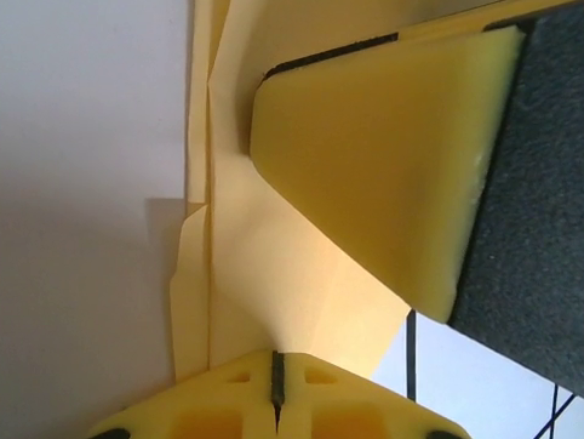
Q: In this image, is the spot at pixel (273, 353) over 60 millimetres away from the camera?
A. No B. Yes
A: B. Yes
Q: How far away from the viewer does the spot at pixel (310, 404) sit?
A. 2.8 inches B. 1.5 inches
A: A. 2.8 inches
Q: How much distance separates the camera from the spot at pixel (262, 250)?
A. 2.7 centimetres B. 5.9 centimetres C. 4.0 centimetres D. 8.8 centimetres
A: D. 8.8 centimetres
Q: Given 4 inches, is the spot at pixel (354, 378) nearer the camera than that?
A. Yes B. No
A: A. Yes
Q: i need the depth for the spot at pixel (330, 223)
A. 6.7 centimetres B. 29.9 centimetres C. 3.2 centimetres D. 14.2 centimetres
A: A. 6.7 centimetres
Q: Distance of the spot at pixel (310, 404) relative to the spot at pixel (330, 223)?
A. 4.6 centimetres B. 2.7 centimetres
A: B. 2.7 centimetres
